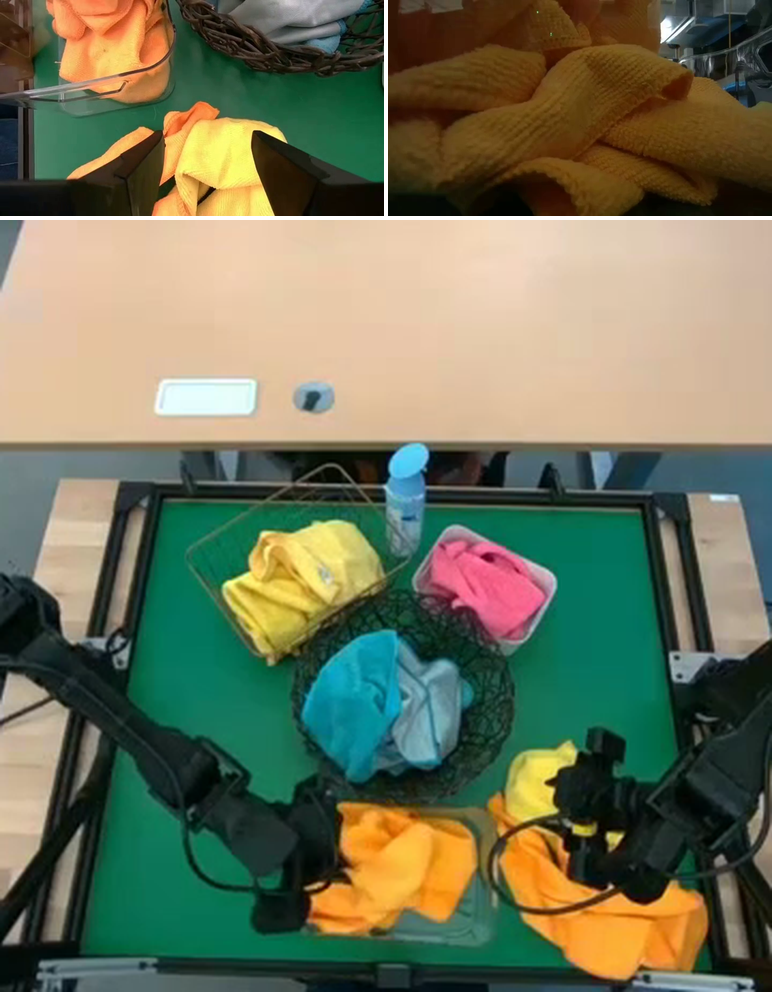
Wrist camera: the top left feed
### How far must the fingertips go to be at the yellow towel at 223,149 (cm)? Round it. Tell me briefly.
Estimated at 8 centimeters.

